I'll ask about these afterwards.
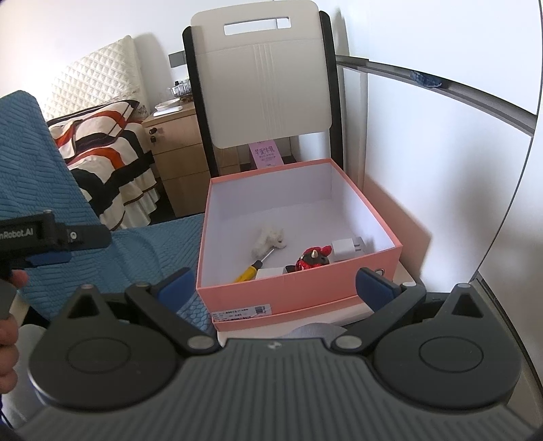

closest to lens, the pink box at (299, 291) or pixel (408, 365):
pixel (408, 365)
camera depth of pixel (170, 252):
55.9cm
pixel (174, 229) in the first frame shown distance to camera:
63.1cm
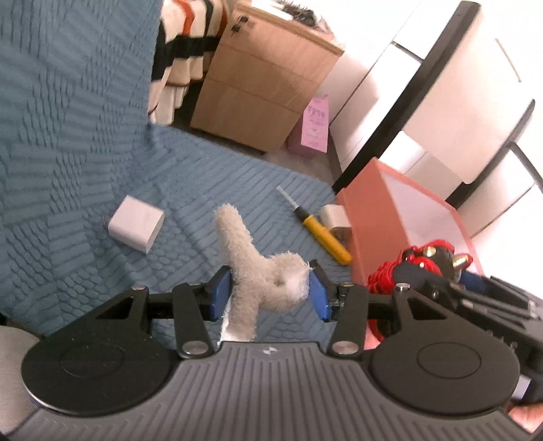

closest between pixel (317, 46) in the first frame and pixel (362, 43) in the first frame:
pixel (362, 43) in the first frame
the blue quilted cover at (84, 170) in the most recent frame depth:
22.9cm
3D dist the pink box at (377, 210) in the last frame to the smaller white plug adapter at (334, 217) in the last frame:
6.9cm
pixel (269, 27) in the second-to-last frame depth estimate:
44.5cm
